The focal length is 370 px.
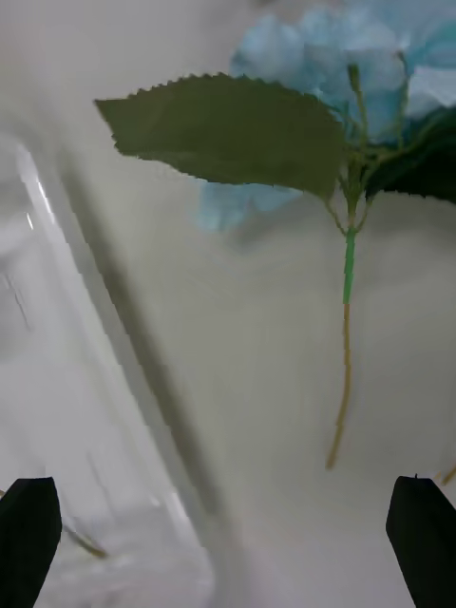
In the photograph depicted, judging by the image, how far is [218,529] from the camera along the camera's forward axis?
0.29 meters

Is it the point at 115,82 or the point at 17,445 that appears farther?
the point at 17,445

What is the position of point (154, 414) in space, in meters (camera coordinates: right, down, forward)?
(-0.054, 0.084, 0.284)

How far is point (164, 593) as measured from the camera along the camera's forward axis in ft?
0.99

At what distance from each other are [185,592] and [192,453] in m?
0.12

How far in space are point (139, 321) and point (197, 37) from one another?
199 mm

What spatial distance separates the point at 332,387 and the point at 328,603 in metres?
0.18

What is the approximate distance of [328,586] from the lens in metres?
0.29

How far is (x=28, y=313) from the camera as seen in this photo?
0.28m

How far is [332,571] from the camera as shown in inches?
11.22

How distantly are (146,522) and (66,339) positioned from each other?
160 mm

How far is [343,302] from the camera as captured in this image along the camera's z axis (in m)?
0.26

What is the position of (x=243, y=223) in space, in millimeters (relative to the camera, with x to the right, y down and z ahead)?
(12, -56, 259)

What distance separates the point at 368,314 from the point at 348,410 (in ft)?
0.23

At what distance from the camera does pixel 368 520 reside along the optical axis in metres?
0.28

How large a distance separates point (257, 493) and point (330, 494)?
0.177ft

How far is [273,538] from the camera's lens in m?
0.29

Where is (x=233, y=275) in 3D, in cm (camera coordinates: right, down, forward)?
(0.5, -2.1, 26.5)

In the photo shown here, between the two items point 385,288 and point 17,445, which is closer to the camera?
point 385,288

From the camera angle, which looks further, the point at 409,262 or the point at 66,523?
the point at 66,523

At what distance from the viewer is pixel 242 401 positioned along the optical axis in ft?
0.90
